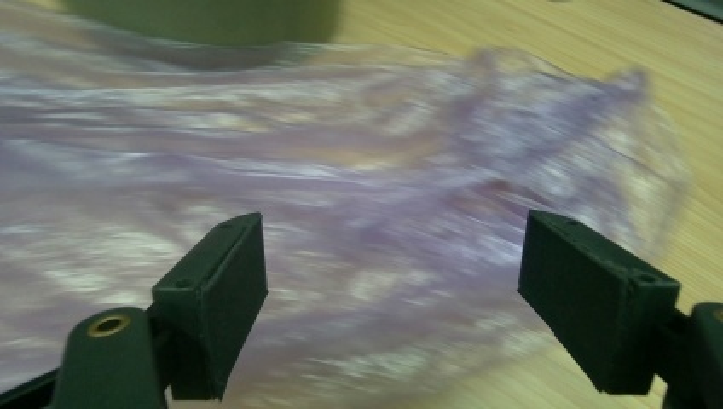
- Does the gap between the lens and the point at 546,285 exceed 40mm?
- Yes
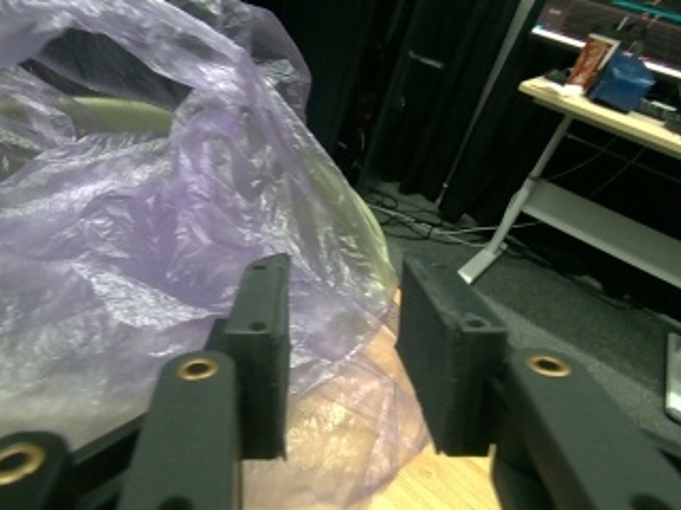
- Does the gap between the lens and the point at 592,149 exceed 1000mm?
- Yes
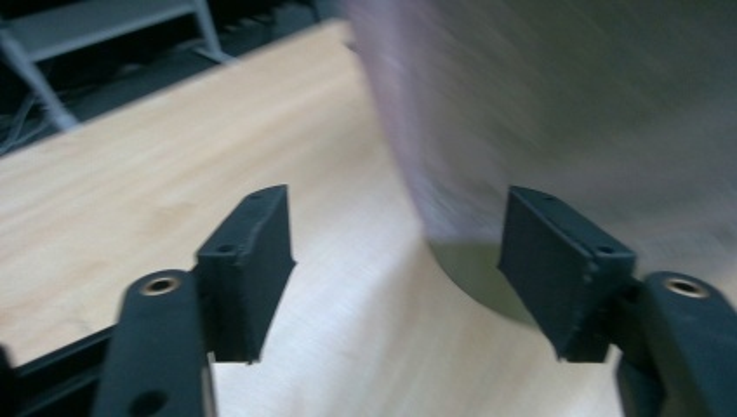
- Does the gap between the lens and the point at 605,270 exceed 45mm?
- Yes
